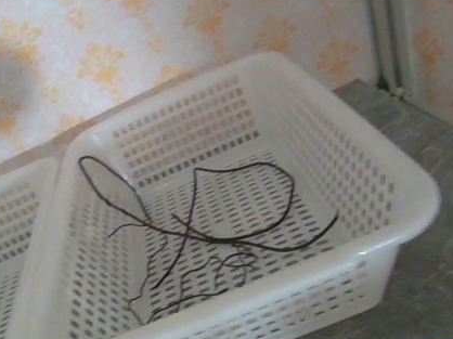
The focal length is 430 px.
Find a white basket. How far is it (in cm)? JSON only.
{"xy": [256, 108], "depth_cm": 50.9}
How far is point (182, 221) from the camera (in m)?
0.467
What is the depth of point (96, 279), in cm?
36.0
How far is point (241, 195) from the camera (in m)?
0.462
